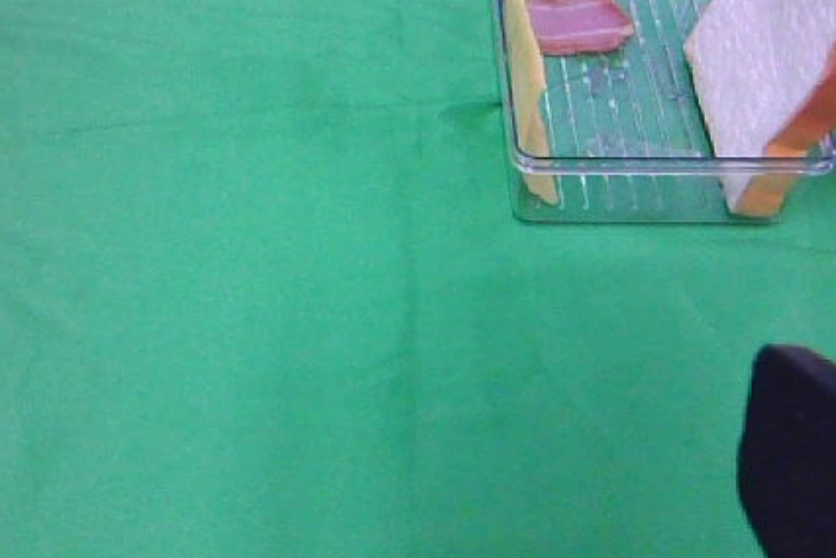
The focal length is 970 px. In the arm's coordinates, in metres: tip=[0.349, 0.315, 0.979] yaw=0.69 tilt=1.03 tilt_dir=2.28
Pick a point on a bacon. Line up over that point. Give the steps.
Bacon: at (575, 20)
Spot straight below the gripper: below the picture
Offset right in the picture ≈ 0.117 m
Offset up in the picture ≈ 0.330 m
Picture right, in the arm's axes = (cos(yaw), sin(yaw)) = (cos(0.69), sin(0.69)) = (0.771, 0.637)
Picture up, in the arm's axes = (-sin(yaw), cos(yaw)) = (-0.637, 0.771)
Move = offset right · picture right + offset up · picture up = 0.117 · (0.771, 0.637) + 0.330 · (-0.637, 0.771) = (-0.120, 0.329) m
New position = tip + move = (0.349, 0.315) + (-0.120, 0.329) = (0.229, 0.644) m
Distance to move = √((-0.120)² + 0.329²) = 0.350 m
Lined up to begin with (within 0.02 m)? 0.350 ≥ 0.02, so no
